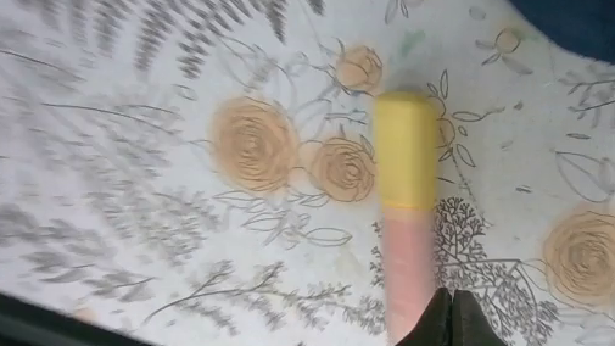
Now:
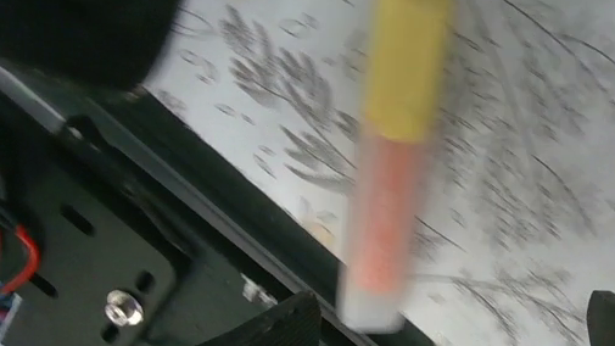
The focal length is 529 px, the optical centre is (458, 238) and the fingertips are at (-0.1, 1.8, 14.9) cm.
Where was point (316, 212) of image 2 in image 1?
[75, 301]
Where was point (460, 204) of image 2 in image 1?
[139, 249]
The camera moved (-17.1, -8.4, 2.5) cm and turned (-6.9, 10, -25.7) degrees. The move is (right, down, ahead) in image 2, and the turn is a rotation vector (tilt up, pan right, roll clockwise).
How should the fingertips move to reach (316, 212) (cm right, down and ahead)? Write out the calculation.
Match in image 1: (75, 301)
Lens distortion: small
Corrected for the turn = (75, 301) rotated by (6.9, -10, 25.7) degrees = (-64, 18)
Shift in x = -64 - 316 = -380 px
Pixels from centre = -64 - 458 = -522 px
Depth = (focal length * move right - pixels from centre * move ahead) / shift = (529 * (-17.1) - (-522) * 2.5) / (-380) = (-9045.9 - (-1305)) / (-380) = -7740.9 / (-380) = 20.4 cm
Right of the camera = (x - centre x) * depth / focal length = (316 - 458) * 20.4 / 529 = -5.5 cm
Down from the camera = (y - centre y) * depth / focal length = (212 - 238) * 20.4 / 529 = -1.0 cm
Offset = (right, down, depth) - fingertips = (-5.5, -1.0, 20.4) - (-0.1, 1.8, 14.9) = (-5.4, -2.8, 5.5) cm
Between the fingers? no
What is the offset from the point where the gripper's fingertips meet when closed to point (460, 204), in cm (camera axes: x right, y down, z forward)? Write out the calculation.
Match in image 1: (139, 249)
Lens distortion: small
Corrected for the turn = (139, 249) rotated by (6.9, -10, 25.7) degrees = (38, 0)
Shift in x = 38 - 460 = -422 px
Pixels from centre = 38 - 458 = -420 px
Depth = (focal length * move right - pixels from centre * move ahead) / shift = (529 * (-17.1) - (-420) * 2.5) / (-422) = (-9045.9 - (-1050)) / (-422) = -7995.9 / (-422) = 18.9 cm
Right of the camera = (x - centre x) * depth / focal length = (460 - 458) * 18.9 / 529 = 0.1 cm
Down from the camera = (y - centre y) * depth / focal length = (204 - 238) * 18.9 / 529 = -1.2 cm
Offset = (right, down, depth) - fingertips = (0.1, -1.2, 18.9) - (-0.1, 1.8, 14.9) = (0.2, -3.0, 4.0) cm
Between the fingers? no
